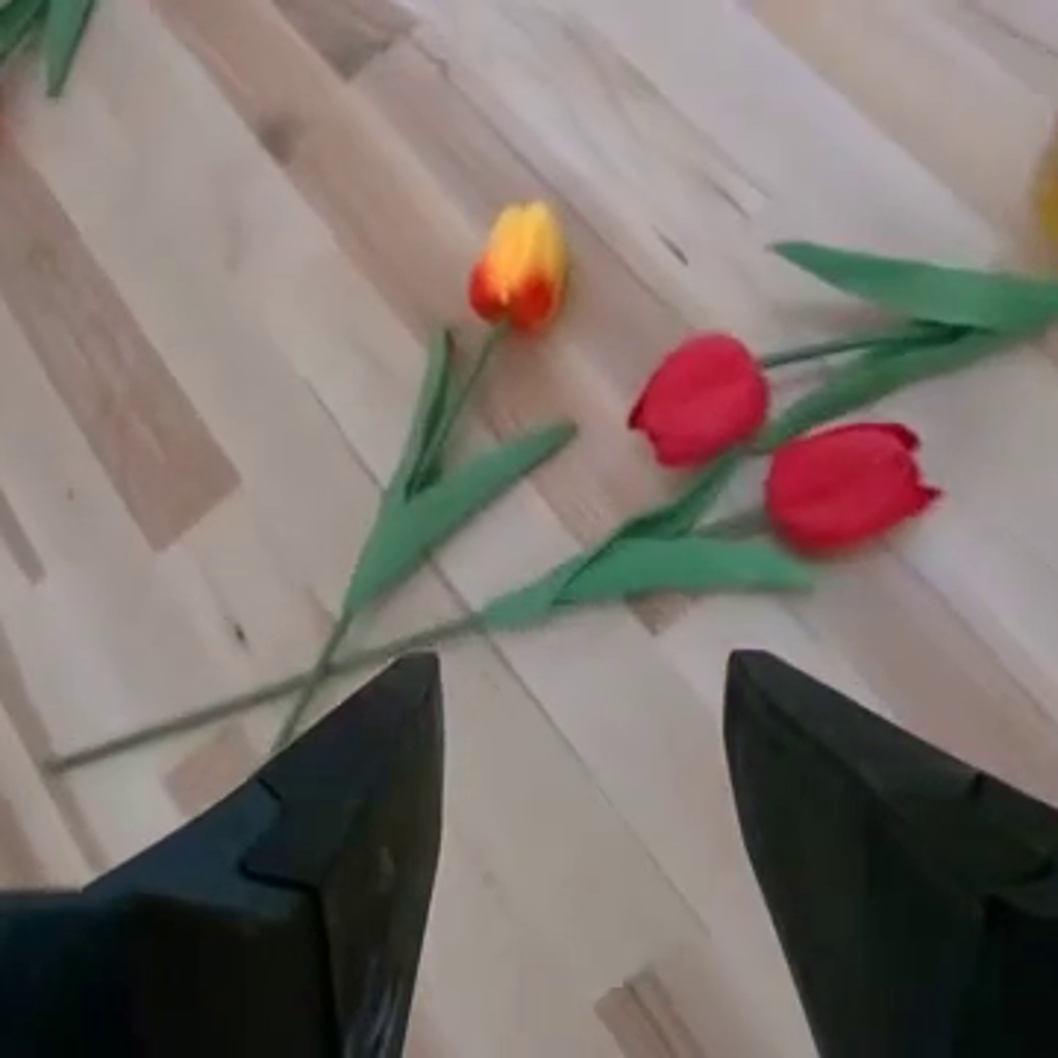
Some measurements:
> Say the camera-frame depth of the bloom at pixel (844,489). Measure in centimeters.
About 28.6 cm.
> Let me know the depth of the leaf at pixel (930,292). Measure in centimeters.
Depth: 30.3 cm.
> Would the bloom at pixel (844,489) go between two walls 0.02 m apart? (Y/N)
N.
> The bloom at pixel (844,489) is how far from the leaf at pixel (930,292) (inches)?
Around 2.9 in, point to point.
